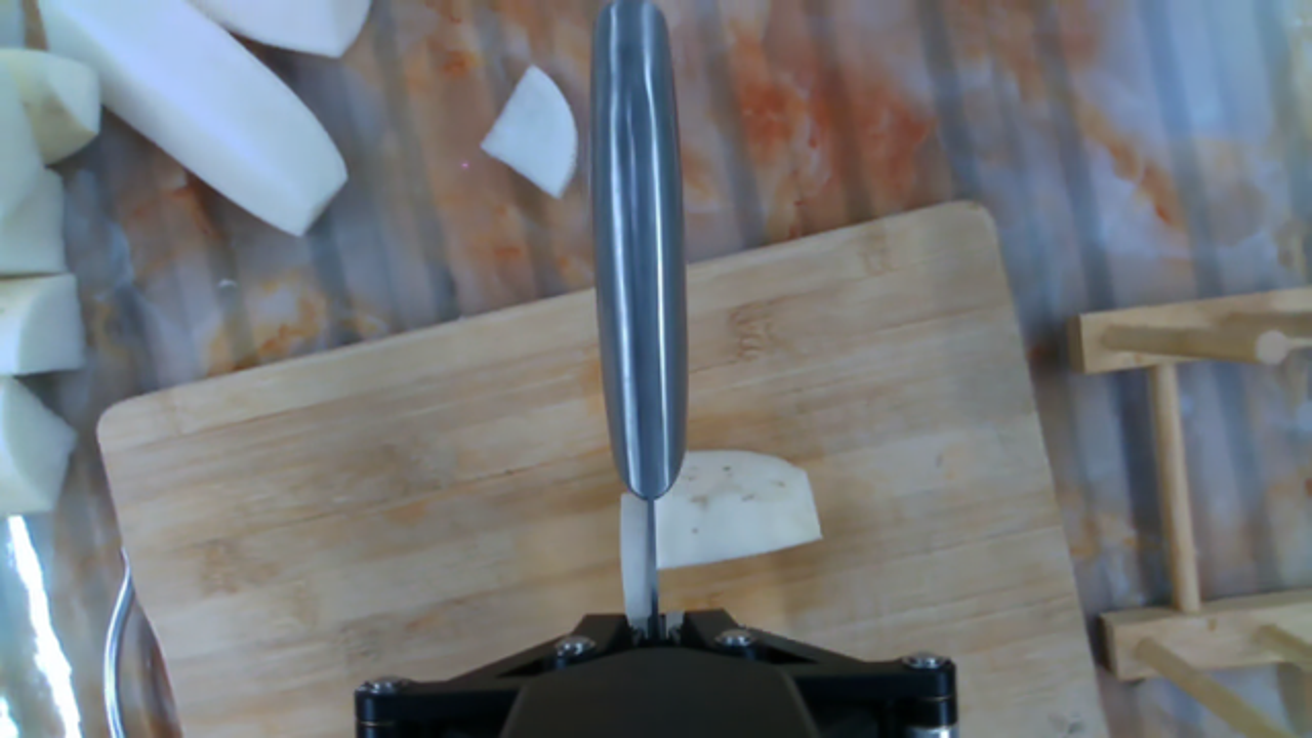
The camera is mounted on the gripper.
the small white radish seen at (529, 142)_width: 31 mm
